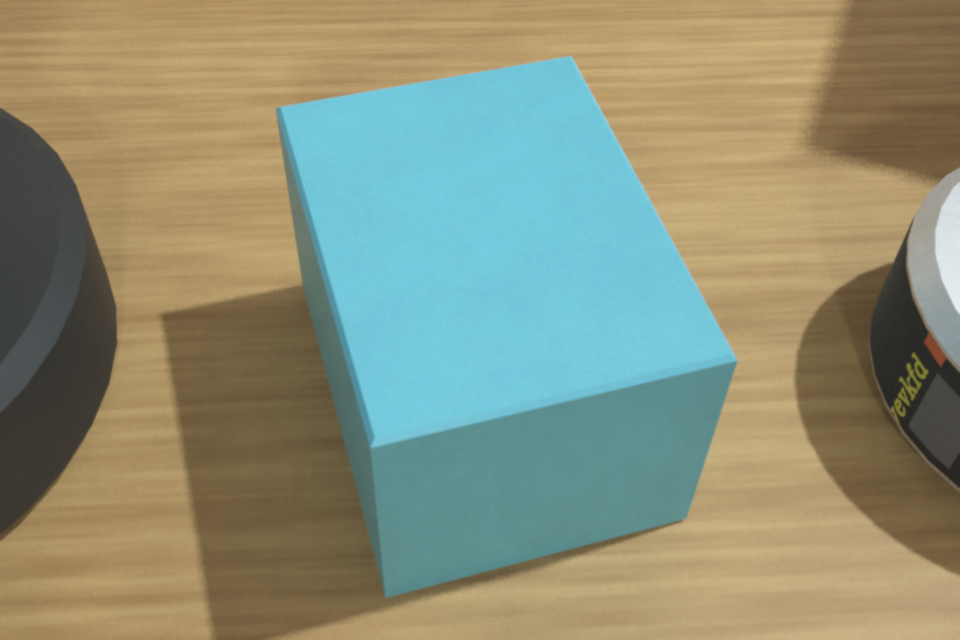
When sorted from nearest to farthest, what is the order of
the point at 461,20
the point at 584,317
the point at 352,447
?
the point at 584,317 < the point at 352,447 < the point at 461,20

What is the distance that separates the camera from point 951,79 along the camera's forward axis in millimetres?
309

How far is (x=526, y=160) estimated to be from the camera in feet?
0.687

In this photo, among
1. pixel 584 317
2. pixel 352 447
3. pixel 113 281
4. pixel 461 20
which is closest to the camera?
pixel 584 317

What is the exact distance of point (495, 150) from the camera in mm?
211

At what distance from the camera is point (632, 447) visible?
0.638 feet

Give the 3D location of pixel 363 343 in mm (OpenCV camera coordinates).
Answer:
(-19, 4, 182)

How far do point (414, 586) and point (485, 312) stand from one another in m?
0.057

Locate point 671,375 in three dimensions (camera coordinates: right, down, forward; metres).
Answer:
(0.030, 0.009, 0.180)

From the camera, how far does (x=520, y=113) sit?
0.218 metres

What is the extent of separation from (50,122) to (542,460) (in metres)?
0.174

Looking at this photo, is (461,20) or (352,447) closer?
(352,447)

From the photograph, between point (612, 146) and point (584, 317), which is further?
point (612, 146)

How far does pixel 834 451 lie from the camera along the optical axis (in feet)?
0.767

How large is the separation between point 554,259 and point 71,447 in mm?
103

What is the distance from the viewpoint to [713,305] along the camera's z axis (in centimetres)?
25.8

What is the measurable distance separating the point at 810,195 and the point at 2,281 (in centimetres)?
18.4

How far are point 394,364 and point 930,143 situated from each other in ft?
0.588

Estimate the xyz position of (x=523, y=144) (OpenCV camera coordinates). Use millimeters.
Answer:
(8, -32, 212)

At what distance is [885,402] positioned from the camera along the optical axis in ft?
0.774

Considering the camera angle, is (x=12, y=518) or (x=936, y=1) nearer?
(x=12, y=518)

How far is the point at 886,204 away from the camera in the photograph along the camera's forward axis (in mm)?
279

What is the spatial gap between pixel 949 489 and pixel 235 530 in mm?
141
